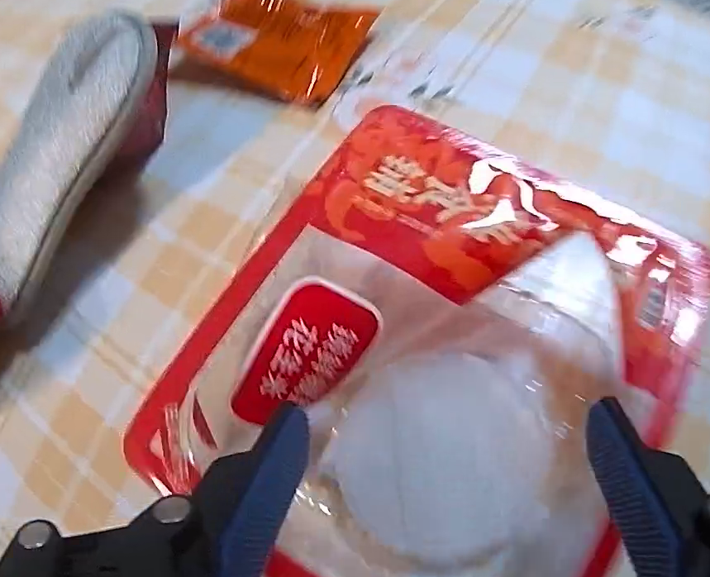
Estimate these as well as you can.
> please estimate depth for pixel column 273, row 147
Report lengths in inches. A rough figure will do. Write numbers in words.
nine inches
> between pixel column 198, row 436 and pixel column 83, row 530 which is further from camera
pixel column 83, row 530
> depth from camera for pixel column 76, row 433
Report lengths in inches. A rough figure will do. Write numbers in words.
seven inches
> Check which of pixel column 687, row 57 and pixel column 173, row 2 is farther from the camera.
pixel column 173, row 2
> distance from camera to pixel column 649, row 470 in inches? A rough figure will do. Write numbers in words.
three inches
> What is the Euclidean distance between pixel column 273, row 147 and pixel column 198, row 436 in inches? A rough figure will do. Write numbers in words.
six inches
